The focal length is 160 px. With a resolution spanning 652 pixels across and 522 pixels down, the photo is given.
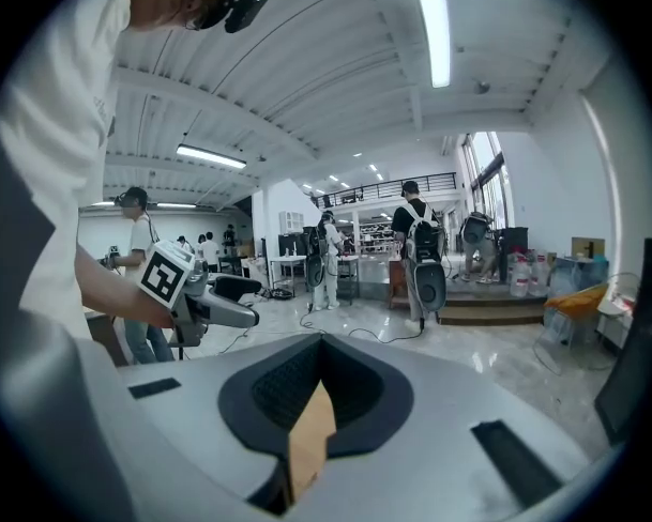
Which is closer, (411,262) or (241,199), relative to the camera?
(411,262)

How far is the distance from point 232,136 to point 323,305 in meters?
3.08

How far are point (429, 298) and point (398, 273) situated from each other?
0.75 meters

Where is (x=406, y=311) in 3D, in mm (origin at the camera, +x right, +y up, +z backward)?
(1144, -737, -2140)

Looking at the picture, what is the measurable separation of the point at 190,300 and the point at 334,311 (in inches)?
94.02

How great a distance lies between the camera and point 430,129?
167.8cm

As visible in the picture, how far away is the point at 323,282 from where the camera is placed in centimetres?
251.9

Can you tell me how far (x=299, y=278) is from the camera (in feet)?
12.31

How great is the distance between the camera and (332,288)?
2507 millimetres

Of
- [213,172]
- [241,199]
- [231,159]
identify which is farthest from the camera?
[241,199]

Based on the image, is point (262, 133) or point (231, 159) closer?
point (262, 133)

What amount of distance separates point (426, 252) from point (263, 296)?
9.882 feet

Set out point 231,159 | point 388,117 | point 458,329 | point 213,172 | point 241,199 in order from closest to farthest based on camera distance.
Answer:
point 458,329, point 388,117, point 231,159, point 213,172, point 241,199

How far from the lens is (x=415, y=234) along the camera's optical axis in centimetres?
143.6

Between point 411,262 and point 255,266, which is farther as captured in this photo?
point 255,266

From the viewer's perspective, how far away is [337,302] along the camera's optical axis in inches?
103.00

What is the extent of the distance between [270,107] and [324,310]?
9.791 ft

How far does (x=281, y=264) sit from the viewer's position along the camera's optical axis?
3850mm

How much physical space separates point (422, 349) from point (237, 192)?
5247mm

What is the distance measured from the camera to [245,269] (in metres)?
3.65

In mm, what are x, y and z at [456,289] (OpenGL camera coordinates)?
(1937, -450, -2022)

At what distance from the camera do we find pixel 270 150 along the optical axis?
2.46 m

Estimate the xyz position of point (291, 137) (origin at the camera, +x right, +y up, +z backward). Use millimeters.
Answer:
(-548, 1986, -2142)
